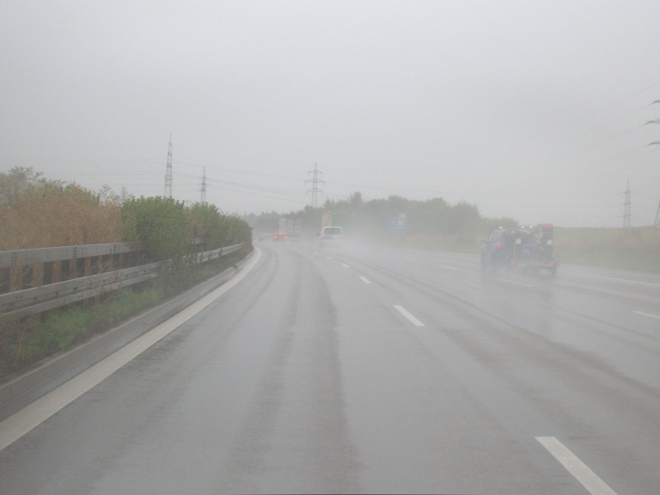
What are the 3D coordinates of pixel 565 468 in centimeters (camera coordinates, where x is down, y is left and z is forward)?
(141, -151, 903)

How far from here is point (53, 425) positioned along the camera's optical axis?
11.0 metres

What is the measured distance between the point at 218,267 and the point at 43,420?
31433 millimetres

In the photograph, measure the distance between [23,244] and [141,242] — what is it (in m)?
10.0

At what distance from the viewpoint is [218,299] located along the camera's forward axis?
95.4 feet

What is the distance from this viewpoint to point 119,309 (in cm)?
1950

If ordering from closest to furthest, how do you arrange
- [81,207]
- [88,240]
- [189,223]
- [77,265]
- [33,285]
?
[33,285]
[77,265]
[88,240]
[81,207]
[189,223]

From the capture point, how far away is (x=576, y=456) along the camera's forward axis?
9570mm

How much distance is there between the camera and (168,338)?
19.1 m

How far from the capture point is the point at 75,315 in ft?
59.5

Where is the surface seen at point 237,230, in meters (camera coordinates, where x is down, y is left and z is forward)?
(-0.56, 3.15, 48.03)

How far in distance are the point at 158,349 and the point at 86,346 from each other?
1298 mm

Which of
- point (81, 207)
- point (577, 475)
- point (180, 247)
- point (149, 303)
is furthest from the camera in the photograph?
point (180, 247)

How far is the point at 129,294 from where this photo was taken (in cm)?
2285

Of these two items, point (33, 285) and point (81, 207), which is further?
point (81, 207)

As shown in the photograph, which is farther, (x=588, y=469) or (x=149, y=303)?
(x=149, y=303)

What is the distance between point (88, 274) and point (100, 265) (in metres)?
2.60

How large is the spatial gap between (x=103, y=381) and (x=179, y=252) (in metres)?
14.8

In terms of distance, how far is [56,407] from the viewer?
11914 mm

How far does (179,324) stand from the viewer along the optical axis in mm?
21734

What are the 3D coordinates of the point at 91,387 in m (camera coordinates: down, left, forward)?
(1.31, 2.26, 13.43)

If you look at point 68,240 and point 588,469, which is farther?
point 68,240

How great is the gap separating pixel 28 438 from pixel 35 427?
23.4 inches
